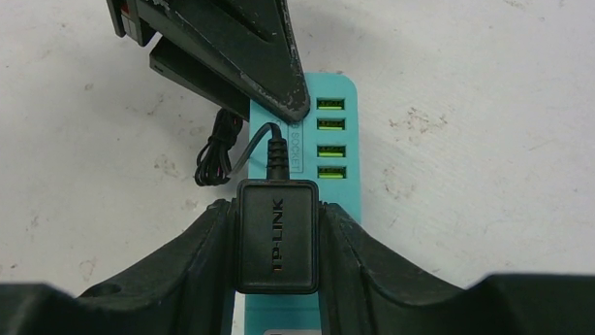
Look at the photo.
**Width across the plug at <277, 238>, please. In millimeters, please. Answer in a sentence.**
That'd be about 24 millimeters.

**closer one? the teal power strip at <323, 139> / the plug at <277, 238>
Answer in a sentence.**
It looks like the plug is nearer.

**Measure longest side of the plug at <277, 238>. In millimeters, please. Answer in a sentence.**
I make the plug at <277, 238> about 34 millimeters.

